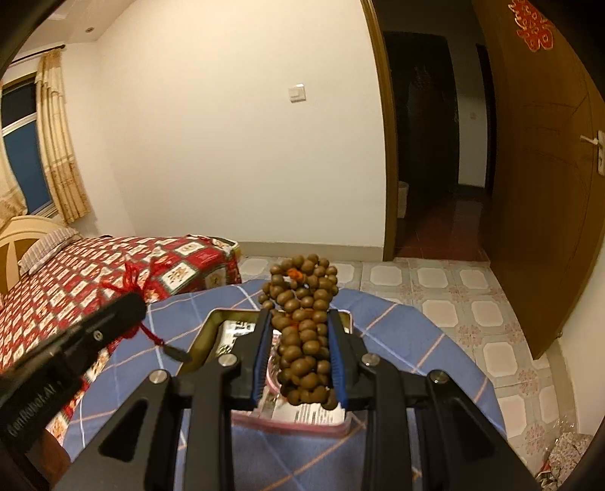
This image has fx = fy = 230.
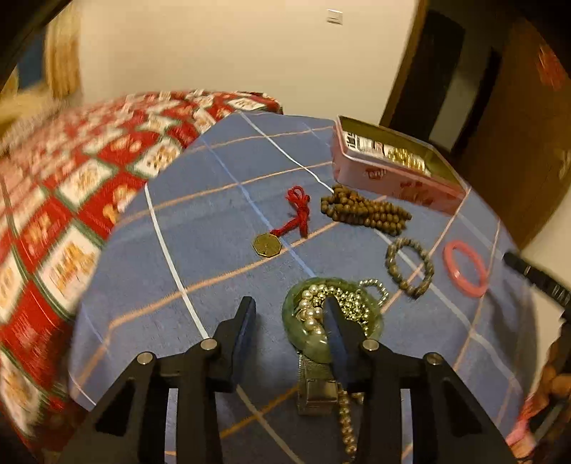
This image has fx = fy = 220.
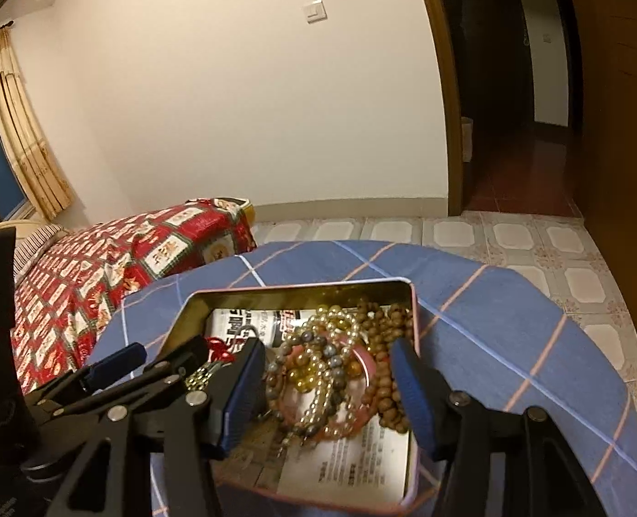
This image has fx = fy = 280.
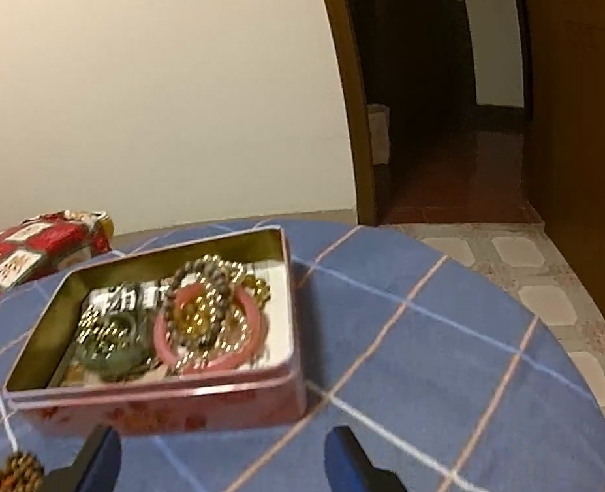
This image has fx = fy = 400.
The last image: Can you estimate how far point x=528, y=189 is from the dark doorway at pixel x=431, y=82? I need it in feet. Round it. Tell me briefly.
That's roughly 4 ft.
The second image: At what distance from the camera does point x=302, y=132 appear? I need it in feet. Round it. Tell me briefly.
1 ft, roughly.
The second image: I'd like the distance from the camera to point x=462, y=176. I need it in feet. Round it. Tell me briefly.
4 ft.
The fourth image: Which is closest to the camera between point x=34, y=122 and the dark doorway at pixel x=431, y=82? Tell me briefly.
That's point x=34, y=122.
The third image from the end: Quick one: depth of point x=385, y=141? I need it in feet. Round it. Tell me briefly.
Estimated at 1 ft.
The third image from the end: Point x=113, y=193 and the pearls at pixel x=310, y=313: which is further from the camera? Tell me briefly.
Point x=113, y=193 sits farther back.
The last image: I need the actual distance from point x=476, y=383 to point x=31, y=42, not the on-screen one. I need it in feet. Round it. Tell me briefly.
My estimate is 5 ft.
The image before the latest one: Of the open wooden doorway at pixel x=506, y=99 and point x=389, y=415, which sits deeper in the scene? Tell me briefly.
The open wooden doorway at pixel x=506, y=99 is the farther one.
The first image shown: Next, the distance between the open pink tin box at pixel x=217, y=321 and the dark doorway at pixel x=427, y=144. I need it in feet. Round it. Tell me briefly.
Roughly 9 ft.
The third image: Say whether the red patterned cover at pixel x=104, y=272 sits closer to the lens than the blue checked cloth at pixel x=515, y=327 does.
no
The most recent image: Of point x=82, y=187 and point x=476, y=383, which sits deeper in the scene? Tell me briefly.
Point x=82, y=187 sits farther back.
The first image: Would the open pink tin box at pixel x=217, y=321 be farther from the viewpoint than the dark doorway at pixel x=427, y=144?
no
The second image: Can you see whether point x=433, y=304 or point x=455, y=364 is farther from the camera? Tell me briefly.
Point x=433, y=304 is more distant.
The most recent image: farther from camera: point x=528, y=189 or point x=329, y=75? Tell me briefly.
point x=528, y=189
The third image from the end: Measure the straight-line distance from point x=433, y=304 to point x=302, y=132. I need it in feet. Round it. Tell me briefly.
Approximately 1 ft.
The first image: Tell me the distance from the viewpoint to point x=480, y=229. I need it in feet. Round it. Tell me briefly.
I'd say 5 ft.
